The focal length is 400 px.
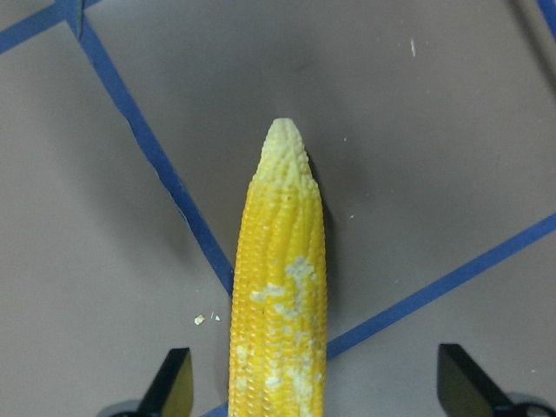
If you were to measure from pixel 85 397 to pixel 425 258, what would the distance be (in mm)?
215

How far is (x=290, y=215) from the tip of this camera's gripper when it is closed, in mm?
65

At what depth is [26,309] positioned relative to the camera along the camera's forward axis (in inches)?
8.81

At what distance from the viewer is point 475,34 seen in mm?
228

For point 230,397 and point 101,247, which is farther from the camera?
point 101,247

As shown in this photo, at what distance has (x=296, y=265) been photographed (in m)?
0.192

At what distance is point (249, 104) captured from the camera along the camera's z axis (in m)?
0.222

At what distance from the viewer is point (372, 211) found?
0.235m

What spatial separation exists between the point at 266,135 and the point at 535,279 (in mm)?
187

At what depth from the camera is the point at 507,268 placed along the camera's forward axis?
245 millimetres

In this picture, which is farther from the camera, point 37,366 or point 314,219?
point 37,366

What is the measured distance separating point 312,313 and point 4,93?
0.194m

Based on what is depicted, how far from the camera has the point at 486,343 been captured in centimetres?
25.0

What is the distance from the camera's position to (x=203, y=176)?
225 mm

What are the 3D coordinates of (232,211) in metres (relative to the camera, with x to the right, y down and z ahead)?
(-0.027, 0.001, 0.230)

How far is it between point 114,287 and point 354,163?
0.153 meters

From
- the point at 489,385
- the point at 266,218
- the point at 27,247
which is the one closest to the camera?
the point at 489,385

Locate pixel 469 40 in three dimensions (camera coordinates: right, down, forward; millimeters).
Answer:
(107, -96, 228)

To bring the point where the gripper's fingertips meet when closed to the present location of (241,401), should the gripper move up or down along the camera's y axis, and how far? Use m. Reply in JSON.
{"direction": "down", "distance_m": 0.035}

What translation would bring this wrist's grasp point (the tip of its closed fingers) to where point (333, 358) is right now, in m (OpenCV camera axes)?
(0.020, 0.033, 0.085)

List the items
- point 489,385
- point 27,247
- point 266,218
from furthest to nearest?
point 27,247
point 266,218
point 489,385

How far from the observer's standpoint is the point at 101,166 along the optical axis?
0.217 metres

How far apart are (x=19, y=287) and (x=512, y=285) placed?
288 mm

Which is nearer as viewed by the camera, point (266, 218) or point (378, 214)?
point (266, 218)

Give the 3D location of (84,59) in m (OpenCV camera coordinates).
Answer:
(-0.102, -0.079, 0.210)

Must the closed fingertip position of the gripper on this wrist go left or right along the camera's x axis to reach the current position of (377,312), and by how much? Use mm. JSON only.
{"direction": "right", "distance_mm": 46}

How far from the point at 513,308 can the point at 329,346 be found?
0.117 m
